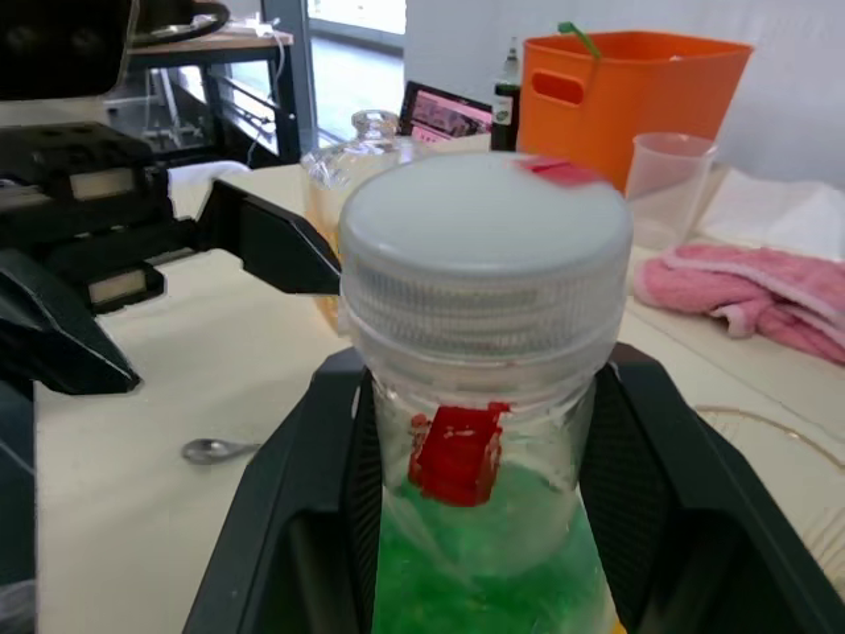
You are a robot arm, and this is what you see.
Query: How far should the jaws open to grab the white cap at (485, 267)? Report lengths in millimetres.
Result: The width of the white cap at (485, 267) is 35 mm.
